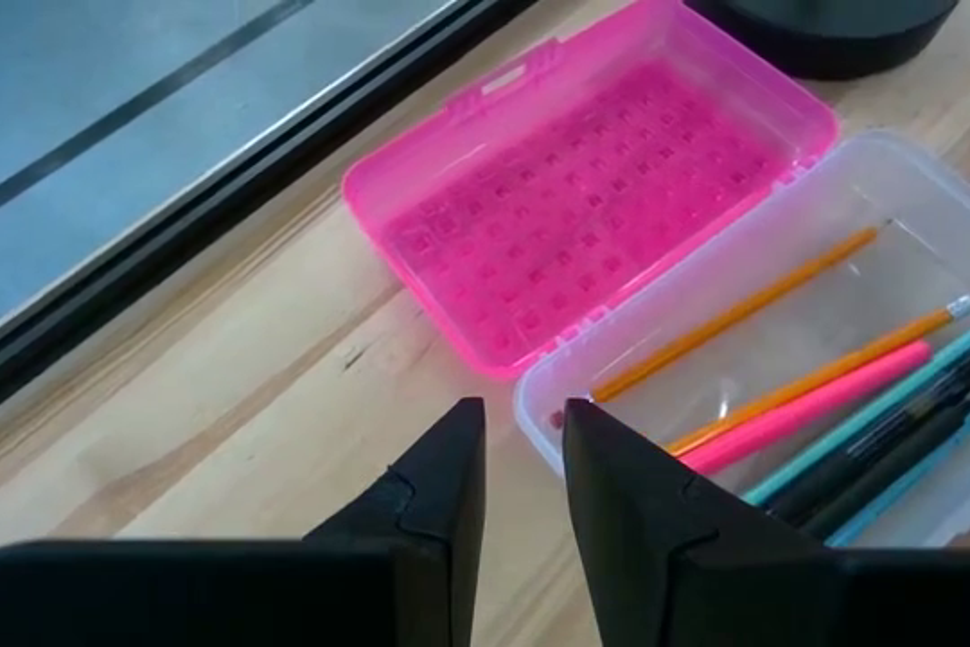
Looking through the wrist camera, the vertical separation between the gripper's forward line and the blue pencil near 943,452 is 7.1 cm down.
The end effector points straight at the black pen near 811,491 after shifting 12.1 cm right and 8.4 cm down.
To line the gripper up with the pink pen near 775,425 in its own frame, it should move 11.1 cm right and 6.3 cm down.
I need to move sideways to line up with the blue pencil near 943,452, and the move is 17.7 cm right.
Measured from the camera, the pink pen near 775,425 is 23.8 cm away.
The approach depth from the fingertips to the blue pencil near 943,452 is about 10.5 cm.
